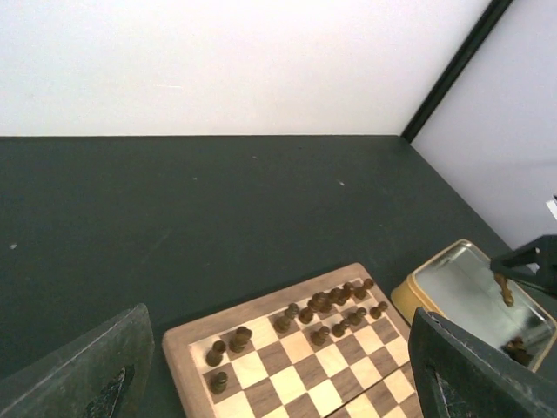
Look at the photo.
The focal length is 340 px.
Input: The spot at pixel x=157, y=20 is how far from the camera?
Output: The spot at pixel x=157, y=20 is at a depth of 48.1 centimeters.
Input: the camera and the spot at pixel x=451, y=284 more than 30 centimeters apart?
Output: Yes
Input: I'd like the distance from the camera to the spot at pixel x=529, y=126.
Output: Looking through the camera, the spot at pixel x=529, y=126 is about 69.9 centimeters away.
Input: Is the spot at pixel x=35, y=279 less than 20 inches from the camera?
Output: Yes
